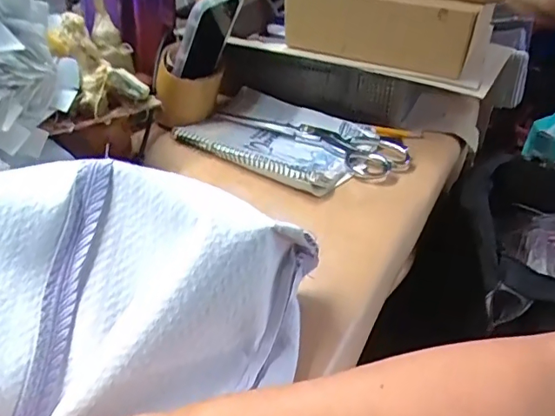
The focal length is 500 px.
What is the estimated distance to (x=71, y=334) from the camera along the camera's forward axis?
30.5cm

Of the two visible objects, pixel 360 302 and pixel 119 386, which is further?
pixel 360 302

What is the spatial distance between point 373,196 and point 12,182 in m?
0.339

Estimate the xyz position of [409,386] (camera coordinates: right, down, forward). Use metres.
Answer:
(0.062, 0.085, 0.238)

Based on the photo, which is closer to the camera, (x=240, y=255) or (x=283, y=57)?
(x=240, y=255)

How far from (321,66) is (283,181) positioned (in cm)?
16.3

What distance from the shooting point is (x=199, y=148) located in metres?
0.559

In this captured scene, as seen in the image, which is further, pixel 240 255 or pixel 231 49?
pixel 231 49

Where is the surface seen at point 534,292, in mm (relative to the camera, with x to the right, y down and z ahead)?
(269, 89, 526)

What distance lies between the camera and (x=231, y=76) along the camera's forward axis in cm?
64.1

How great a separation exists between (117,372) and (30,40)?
29.4 centimetres

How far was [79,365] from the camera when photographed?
301mm

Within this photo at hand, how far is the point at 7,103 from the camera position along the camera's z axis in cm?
41.5

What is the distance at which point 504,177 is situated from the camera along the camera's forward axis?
2.044ft

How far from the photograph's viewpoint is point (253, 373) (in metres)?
0.317

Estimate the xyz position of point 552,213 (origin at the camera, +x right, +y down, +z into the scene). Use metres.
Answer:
(0.345, 0.007, 0.630)

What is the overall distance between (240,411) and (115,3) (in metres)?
0.534

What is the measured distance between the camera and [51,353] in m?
0.294

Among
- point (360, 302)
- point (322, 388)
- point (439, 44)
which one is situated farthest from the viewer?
point (439, 44)

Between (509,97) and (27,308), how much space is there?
0.757m

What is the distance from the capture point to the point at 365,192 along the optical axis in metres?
0.525

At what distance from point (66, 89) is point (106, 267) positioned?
21.3cm

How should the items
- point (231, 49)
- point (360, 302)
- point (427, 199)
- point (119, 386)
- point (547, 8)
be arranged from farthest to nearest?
point (547, 8)
point (231, 49)
point (427, 199)
point (360, 302)
point (119, 386)
